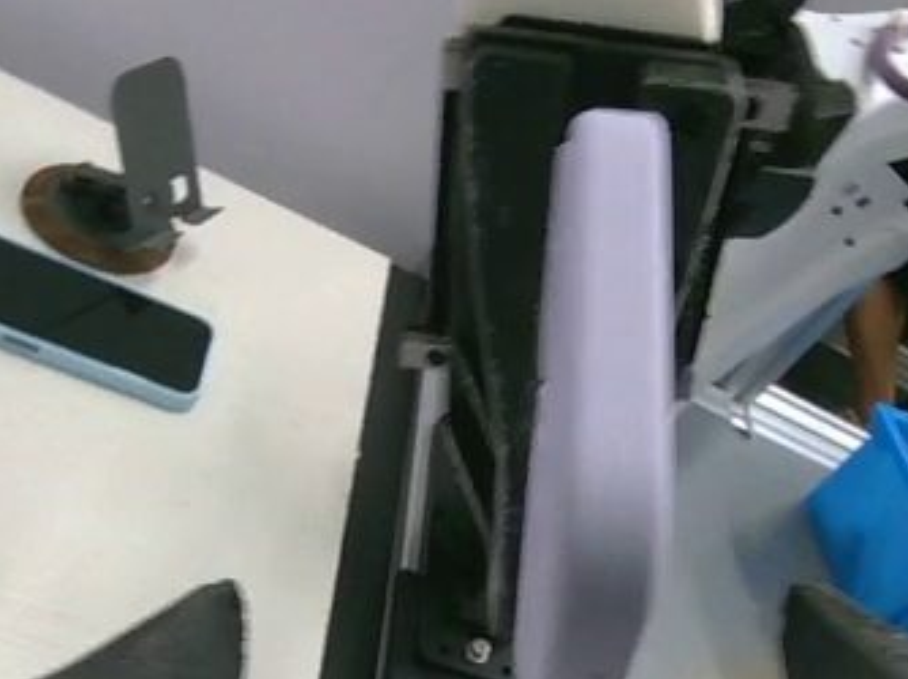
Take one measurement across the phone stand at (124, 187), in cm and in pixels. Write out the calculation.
True span ≈ 10.6 cm
Endpoints: (60, 252), (189, 123)
Span in the image = √((189 − 60)² + (252 − 123)²) = 182 px
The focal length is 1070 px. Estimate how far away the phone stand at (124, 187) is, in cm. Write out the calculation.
Depth = focal length × true span / span in the image = 1070 × 10.6 / 182 = 62.3 cm
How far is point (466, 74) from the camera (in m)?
0.230
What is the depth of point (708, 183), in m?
0.232
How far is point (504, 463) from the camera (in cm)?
23.7
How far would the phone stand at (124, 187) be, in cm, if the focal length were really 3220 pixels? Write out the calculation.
Depth = focal length × true span / span in the image = 3220 × 10.6 / 182 = 187.5 cm
